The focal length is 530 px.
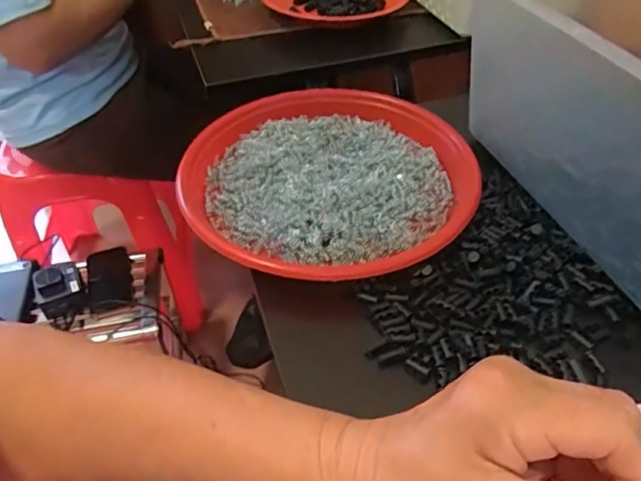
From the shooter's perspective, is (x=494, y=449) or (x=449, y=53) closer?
(x=494, y=449)

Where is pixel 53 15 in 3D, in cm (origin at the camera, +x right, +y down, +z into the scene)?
(-34.5, -29.0, 67.8)

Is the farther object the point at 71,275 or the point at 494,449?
the point at 71,275

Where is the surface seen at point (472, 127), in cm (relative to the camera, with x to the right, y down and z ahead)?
(13.8, -10.3, 47.9)

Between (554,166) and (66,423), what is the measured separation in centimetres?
35.5

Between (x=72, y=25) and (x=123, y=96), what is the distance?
19.1 cm

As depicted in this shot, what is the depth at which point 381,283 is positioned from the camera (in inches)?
14.28

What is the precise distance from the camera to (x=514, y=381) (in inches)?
8.02

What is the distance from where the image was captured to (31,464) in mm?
264

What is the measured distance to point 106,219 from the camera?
151.3cm

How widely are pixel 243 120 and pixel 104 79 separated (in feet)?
1.69

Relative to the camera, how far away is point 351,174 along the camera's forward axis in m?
0.44

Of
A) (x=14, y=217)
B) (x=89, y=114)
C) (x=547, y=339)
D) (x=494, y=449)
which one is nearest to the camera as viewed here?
(x=494, y=449)

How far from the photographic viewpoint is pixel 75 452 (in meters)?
0.26

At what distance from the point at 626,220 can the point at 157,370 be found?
0.29m

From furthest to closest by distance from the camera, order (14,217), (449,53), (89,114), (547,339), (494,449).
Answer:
(14,217), (89,114), (449,53), (547,339), (494,449)

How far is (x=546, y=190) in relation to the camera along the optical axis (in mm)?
404

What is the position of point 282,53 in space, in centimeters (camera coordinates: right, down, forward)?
(-5.1, -25.3, 71.4)

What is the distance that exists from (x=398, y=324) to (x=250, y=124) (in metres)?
0.26

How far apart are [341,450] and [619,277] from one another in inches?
9.15

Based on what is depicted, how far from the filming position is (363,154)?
46.3 cm

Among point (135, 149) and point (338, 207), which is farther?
point (135, 149)

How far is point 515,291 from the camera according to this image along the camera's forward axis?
35.9 centimetres
